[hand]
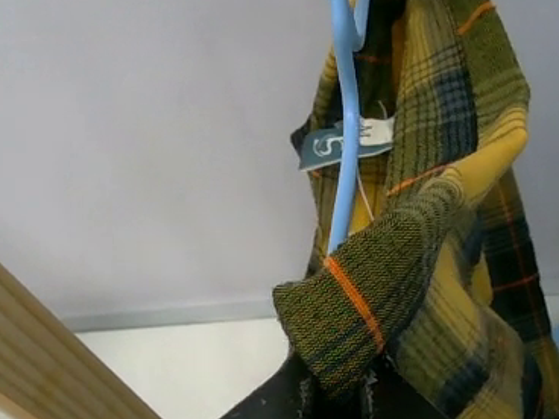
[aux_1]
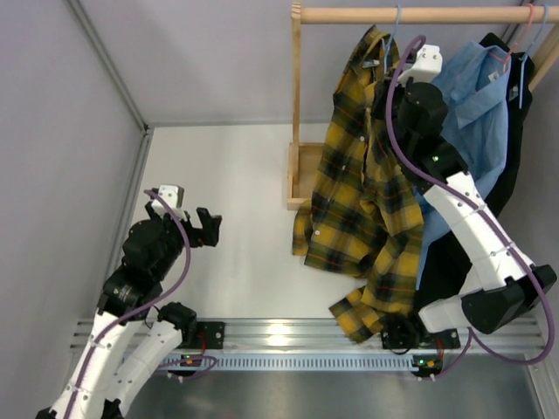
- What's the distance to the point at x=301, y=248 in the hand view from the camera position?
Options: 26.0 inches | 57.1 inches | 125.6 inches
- 26.0 inches
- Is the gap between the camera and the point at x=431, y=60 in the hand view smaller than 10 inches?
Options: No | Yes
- Yes
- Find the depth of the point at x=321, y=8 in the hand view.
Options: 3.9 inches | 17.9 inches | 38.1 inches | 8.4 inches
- 17.9 inches
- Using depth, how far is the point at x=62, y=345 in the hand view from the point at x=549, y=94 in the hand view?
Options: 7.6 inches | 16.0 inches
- 16.0 inches
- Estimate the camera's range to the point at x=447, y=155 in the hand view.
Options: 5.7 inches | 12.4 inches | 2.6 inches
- 5.7 inches
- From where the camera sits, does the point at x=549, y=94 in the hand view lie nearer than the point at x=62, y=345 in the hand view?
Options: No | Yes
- No
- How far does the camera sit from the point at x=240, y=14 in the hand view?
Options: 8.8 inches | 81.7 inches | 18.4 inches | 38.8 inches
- 18.4 inches
